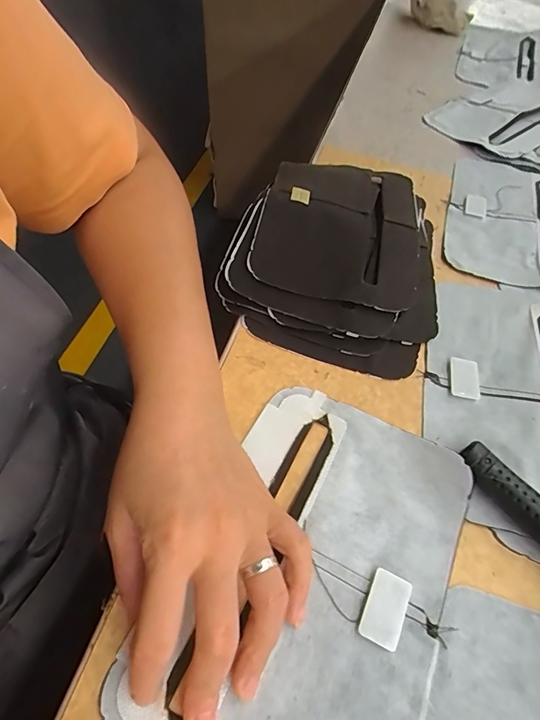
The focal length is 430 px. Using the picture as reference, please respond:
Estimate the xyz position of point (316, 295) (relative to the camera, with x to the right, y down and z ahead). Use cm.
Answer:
(3.4, -4.7, 31.7)

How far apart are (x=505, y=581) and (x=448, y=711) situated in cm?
7.0

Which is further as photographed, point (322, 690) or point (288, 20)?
point (288, 20)

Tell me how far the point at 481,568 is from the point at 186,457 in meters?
0.168

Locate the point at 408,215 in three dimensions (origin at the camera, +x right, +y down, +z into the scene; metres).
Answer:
(0.123, -0.128, 0.380)

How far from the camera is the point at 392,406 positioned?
284 millimetres

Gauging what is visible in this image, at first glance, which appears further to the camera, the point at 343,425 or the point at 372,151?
the point at 372,151

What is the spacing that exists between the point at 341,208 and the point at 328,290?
90mm

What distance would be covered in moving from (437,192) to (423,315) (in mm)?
165

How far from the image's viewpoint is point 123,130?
26.6 cm

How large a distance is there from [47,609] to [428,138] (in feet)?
1.884

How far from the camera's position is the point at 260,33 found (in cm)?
112.8

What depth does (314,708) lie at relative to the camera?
18.9 cm

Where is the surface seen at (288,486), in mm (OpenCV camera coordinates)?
(10, 73, 248)

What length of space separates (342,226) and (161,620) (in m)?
0.295

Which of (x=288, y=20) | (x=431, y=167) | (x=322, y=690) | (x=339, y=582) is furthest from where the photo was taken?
(x=288, y=20)

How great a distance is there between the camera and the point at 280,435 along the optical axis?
0.265 meters

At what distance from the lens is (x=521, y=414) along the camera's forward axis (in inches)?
11.00

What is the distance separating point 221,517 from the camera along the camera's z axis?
194 mm

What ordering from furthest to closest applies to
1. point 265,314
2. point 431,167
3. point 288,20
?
point 288,20, point 431,167, point 265,314

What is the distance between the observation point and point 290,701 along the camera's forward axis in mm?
191

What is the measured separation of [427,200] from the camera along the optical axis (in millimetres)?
407

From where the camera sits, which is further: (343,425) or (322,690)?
(343,425)
